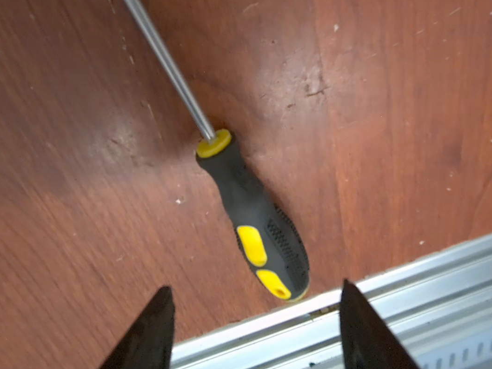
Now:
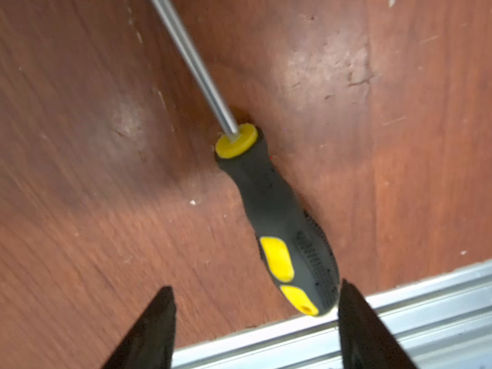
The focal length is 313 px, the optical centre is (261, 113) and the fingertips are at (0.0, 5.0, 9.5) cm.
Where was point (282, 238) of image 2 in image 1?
[255, 226]
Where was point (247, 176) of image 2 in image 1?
[223, 173]
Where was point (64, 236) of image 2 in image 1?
[64, 236]
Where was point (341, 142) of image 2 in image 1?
[304, 144]
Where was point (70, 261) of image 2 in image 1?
[68, 260]
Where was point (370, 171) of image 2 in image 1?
[331, 169]
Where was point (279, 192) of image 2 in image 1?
[251, 186]
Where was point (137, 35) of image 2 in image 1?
[129, 58]
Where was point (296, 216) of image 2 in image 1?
[268, 207]
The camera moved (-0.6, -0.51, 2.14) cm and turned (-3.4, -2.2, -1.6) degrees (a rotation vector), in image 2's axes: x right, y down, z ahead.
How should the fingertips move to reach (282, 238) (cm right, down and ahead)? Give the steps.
Same point in image 1: (255, 226)
Lens distortion: small
Without the rotation = (255, 226) rotated by (3.4, 2.2, 1.6) degrees = (264, 205)
Disparity in y = 205 - 238 = -33 px
Pixels from centre = 205 - 113 = 92 px
Depth = (focal length · move down - pixels from centre · move ahead) / disparity = (313 · (-0.51) - 92 · 2.14) / (-33) = (-159.63 - 196.88) / (-33) = -356.51 / (-33) = 10.8 cm
Right of the camera ≈ 0.7 cm
Down from the camera ≈ 4.1 cm
Offset = (right, down, depth) - fingertips = (0.7, 4.1, 10.8) - (0.0, 5.0, 9.5) = (0.7, -0.9, 1.3) cm
Between the fingers? no
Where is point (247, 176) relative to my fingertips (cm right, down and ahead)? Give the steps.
Same point in image 1: (223, 173)
Lens distortion: small
Without the rotation = (223, 173) rotated by (3.4, 2.2, 1.6) degrees = (234, 153)
Disparity in y = 153 - 176 = -23 px
Pixels from centre = 153 - 113 = 40 px
Depth = (focal length · move down - pixels from centre · move ahead) / disparity = (313 · (-0.51) - 40 · 2.14) / (-23) = (-159.63 - 85.6) / (-23) = -245.23 / (-23) = 10.7 cm
Right of the camera ≈ -0.5 cm
Down from the camera ≈ 2.0 cm
Offset = (right, down, depth) - fingertips = (-0.5, 2.0, 10.7) - (0.0, 5.0, 9.5) = (-0.5, -3.0, 1.2) cm
Between the fingers? no
